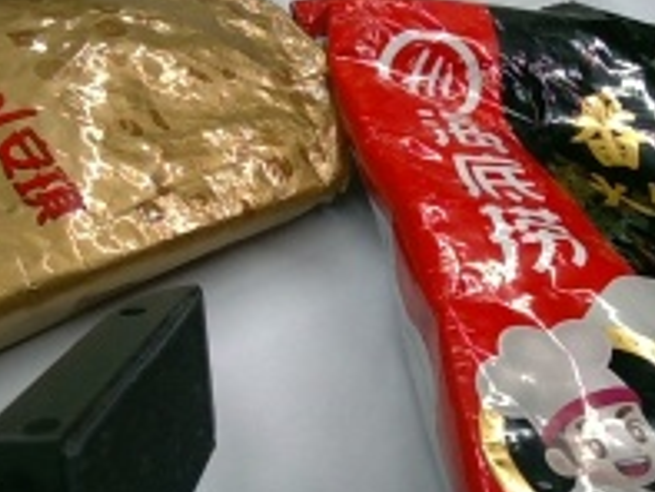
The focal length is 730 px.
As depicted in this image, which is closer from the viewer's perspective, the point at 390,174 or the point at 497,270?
the point at 497,270

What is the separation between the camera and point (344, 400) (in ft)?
0.479

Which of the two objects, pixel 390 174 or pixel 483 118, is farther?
pixel 483 118

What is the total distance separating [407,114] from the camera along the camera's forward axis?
6.52 inches

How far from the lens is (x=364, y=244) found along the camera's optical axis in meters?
0.176

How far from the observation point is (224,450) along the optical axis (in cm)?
13.5

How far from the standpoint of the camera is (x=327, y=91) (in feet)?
0.580

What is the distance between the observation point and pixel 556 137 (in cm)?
18.3

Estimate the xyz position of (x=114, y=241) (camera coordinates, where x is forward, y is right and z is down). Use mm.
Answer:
(138, -38, -1)

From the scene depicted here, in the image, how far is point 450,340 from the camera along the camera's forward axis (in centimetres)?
11.9

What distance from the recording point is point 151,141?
0.153 m

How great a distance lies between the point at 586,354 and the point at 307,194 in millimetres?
73

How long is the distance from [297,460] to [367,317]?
0.038 meters

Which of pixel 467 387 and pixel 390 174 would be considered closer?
pixel 467 387

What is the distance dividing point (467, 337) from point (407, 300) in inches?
0.85

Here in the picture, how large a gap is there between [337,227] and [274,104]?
0.033 m

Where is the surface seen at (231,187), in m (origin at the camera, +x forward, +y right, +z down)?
(0.155, -0.020, -0.012)

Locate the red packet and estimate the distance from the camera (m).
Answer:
(576, 373), 0.112 m
